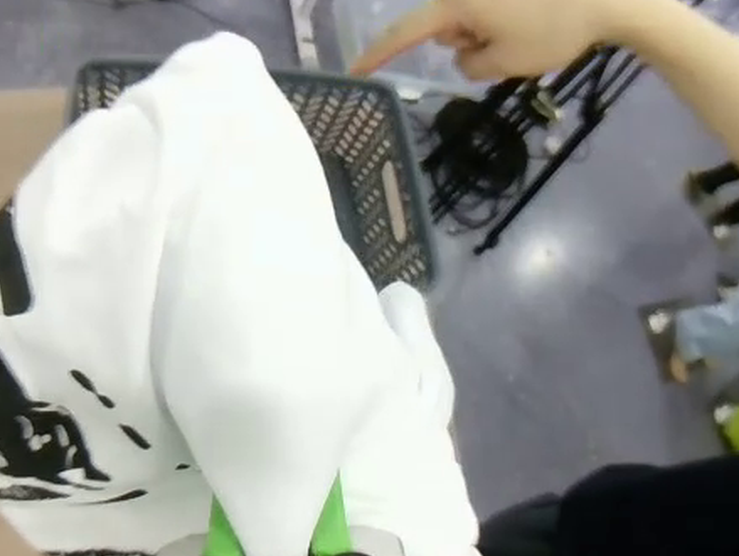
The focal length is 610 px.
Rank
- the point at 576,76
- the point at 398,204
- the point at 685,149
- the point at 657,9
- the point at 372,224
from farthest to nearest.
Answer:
the point at 685,149
the point at 576,76
the point at 372,224
the point at 398,204
the point at 657,9

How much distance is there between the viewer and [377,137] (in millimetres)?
611

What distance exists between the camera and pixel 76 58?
1.63 m

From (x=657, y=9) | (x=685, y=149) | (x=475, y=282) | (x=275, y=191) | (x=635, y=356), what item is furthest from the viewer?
(x=685, y=149)

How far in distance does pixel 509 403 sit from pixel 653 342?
0.75 m

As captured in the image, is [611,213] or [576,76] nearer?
[576,76]

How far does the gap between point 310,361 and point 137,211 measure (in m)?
0.04

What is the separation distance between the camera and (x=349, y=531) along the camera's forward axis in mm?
115

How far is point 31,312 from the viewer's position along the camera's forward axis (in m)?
0.11

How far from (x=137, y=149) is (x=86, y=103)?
0.46 meters

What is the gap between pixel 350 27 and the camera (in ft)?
6.43

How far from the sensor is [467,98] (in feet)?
6.60

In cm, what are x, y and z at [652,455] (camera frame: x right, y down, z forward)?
(96.6, 57.0, 185.8)

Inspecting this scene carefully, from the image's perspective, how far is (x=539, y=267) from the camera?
1.98 metres

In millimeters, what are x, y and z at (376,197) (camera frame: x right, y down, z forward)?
(7, -80, 610)

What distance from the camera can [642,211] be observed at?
7.736 ft

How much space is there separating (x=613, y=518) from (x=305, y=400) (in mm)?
652

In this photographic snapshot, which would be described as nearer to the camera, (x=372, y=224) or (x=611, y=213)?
(x=372, y=224)

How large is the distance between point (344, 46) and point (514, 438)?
4.465 ft

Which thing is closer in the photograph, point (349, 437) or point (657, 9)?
point (349, 437)

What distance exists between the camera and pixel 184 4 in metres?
1.87

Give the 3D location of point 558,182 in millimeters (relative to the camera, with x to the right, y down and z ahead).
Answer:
(701, -360, 2197)

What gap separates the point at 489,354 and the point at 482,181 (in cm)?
59.8
